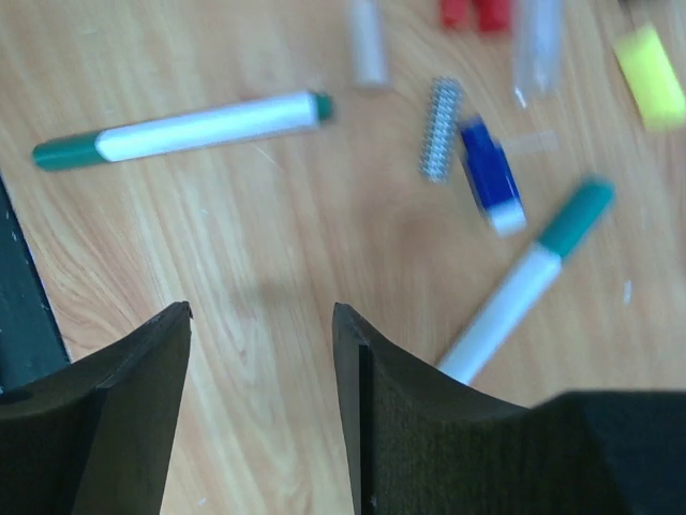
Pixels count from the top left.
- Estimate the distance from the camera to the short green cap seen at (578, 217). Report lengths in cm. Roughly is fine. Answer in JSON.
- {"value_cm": 17}
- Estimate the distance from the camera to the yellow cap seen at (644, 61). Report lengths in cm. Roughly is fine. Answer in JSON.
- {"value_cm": 16}
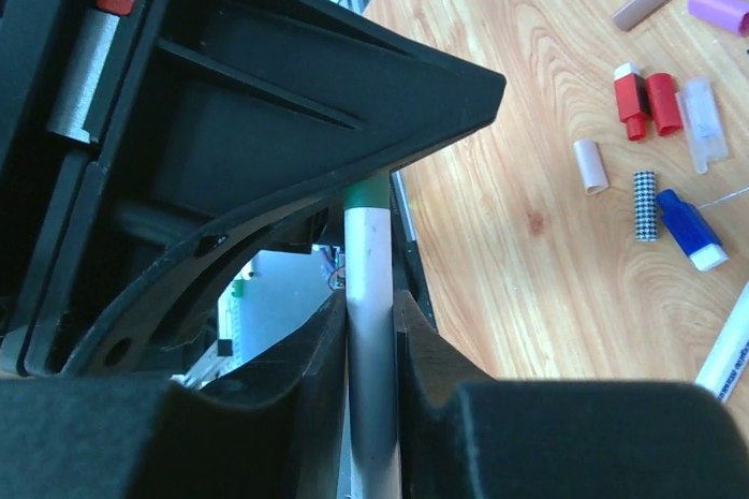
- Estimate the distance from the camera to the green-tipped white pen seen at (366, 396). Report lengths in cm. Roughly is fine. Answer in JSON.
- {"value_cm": 11}
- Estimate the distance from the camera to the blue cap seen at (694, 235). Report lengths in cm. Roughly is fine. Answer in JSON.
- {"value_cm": 21}
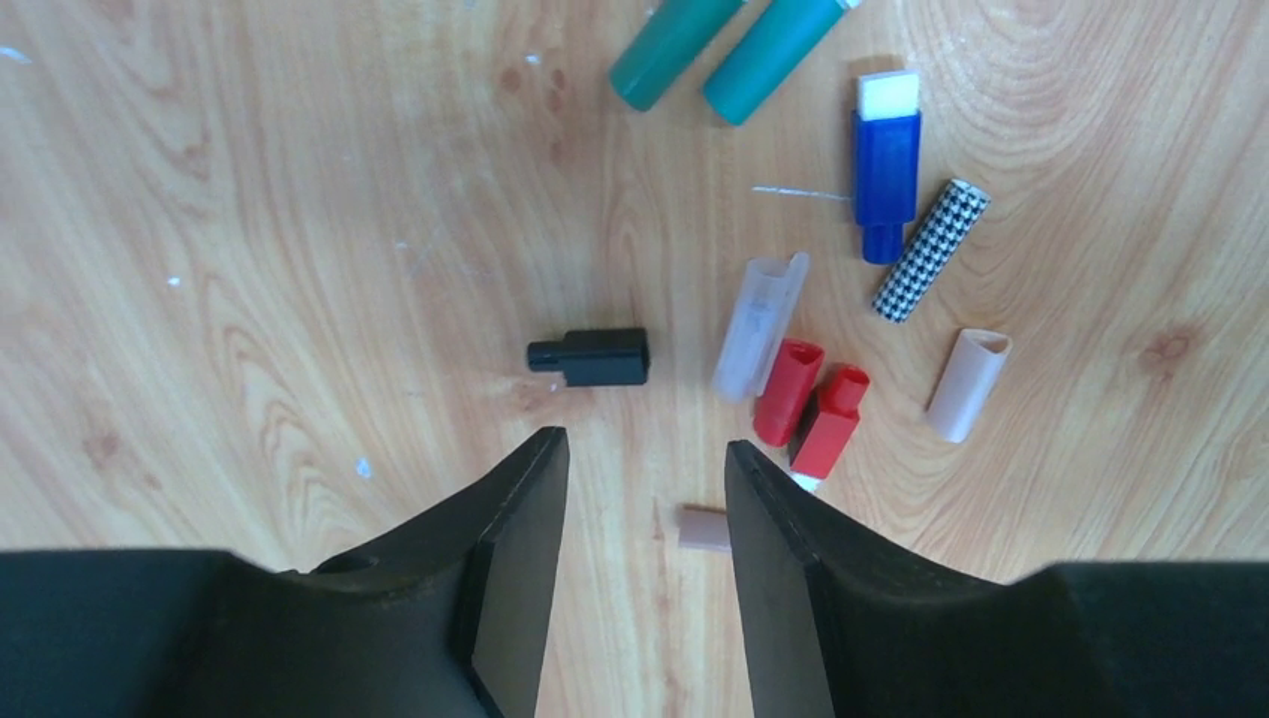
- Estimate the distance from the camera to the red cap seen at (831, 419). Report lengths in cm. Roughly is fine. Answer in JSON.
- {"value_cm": 18}
